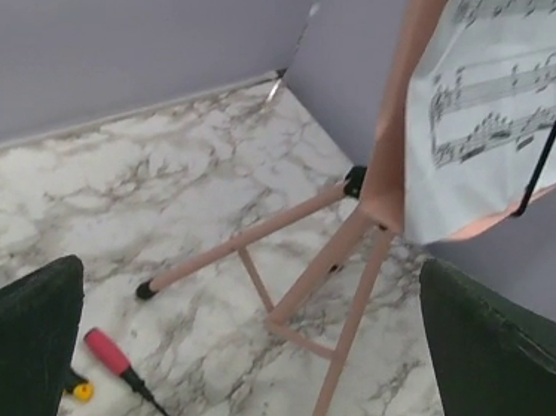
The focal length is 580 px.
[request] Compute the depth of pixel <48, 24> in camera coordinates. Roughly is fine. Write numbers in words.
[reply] sixty-four centimetres
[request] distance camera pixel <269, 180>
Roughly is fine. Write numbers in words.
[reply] eighty-six centimetres
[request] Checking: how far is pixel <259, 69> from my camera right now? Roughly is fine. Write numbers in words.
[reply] one hundred centimetres
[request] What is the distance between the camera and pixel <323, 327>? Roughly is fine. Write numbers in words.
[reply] seventy-five centimetres
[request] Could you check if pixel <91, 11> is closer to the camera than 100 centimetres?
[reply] yep
